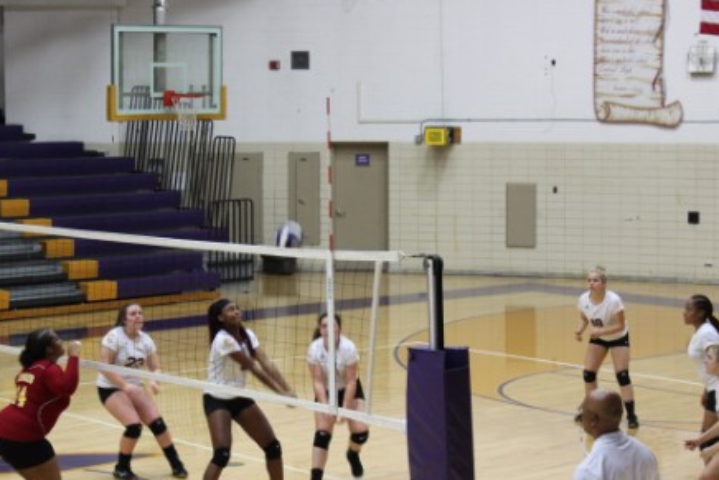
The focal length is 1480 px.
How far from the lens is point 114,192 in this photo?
26583 mm

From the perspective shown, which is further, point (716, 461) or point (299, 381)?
point (299, 381)

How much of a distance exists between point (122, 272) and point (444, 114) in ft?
23.1

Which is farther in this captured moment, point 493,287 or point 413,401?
point 493,287

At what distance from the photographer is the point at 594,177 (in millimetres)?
26934

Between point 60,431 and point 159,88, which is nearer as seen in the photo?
point 60,431

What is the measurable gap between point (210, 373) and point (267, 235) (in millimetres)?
16950

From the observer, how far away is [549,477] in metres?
13.1

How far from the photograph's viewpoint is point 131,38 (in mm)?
25073

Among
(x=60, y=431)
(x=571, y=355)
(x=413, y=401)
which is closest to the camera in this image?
(x=413, y=401)

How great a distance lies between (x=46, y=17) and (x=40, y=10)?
0.56 ft

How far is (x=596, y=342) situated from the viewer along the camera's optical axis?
15.6m

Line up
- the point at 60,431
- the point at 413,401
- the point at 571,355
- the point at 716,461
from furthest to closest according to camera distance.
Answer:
the point at 571,355, the point at 60,431, the point at 716,461, the point at 413,401

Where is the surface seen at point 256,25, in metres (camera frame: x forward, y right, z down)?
(28.33, -1.98, -4.11)

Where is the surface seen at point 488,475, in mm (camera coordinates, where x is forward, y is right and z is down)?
(13197, 1153, 2101)

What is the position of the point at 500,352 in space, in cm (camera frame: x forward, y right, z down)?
(1973, 188, 149)

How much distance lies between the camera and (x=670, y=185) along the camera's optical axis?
26388mm

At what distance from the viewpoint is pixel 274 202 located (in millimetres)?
28777

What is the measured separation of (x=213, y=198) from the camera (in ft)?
92.8

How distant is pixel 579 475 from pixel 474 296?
1789 cm

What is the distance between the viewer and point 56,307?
76.0 feet

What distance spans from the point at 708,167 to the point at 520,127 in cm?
350

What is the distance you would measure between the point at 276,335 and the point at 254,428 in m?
9.50
